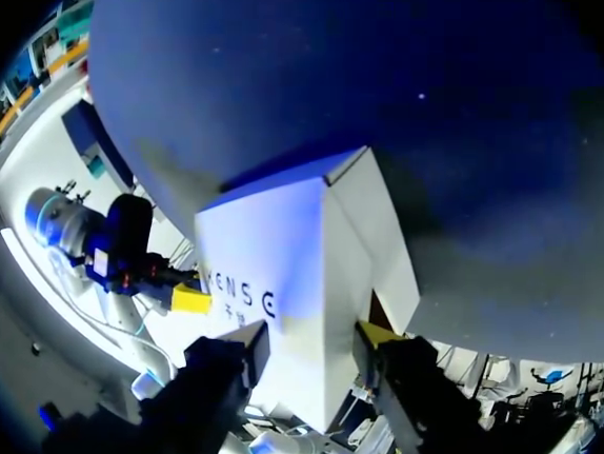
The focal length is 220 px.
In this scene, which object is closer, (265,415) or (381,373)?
(381,373)

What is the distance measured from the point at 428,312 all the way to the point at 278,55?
0.23 m

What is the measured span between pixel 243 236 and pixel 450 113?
128 mm

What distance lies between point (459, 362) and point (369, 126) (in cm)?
265.0

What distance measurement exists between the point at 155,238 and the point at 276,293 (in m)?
3.14

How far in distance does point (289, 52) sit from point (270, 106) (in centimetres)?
3.8

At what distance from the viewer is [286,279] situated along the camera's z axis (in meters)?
0.10

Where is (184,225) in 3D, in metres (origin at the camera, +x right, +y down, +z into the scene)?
(-0.314, -0.006, 0.531)

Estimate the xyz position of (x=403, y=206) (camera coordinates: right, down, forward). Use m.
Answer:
(0.057, -0.012, 0.115)

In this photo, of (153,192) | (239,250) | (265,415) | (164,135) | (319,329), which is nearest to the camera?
(319,329)

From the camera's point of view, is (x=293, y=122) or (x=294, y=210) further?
(x=293, y=122)

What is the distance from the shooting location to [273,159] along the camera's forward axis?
0.494 feet

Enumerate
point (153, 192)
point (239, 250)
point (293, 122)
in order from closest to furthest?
point (293, 122) < point (239, 250) < point (153, 192)

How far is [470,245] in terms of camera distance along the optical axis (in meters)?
0.10

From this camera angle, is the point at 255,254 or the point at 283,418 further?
the point at 283,418

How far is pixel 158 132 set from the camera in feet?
0.74

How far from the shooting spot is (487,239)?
3.53 inches

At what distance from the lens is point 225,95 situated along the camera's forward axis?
125mm

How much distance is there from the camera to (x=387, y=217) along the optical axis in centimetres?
11.4

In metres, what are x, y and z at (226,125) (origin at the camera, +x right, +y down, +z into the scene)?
(-0.058, -0.078, 0.150)

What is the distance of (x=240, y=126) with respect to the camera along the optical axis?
143 millimetres

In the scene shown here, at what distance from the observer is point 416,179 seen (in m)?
0.10

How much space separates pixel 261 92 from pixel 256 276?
0.360 ft
